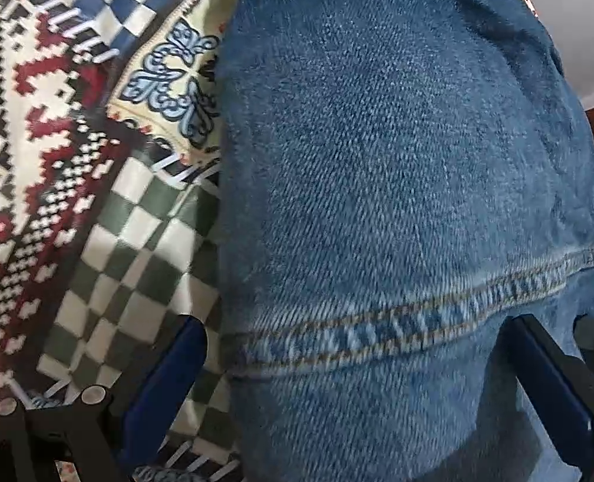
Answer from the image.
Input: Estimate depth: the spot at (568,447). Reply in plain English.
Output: About 5.8 centimeters.
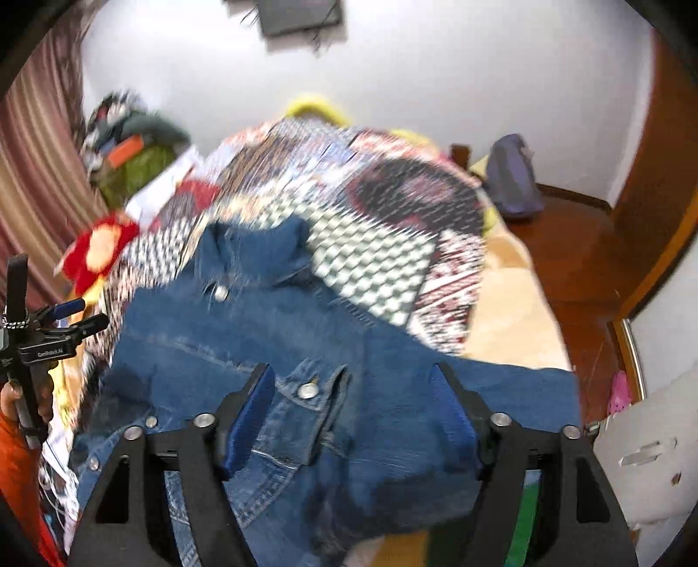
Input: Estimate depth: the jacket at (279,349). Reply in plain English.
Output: About 28.8 centimeters.
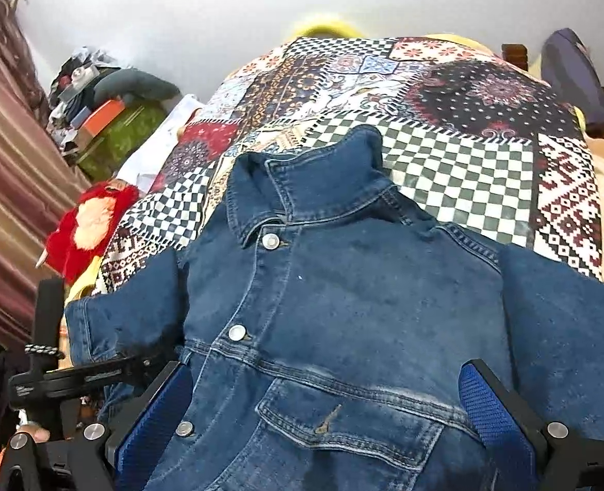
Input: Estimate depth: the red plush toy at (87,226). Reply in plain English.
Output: About 63.0 centimeters.
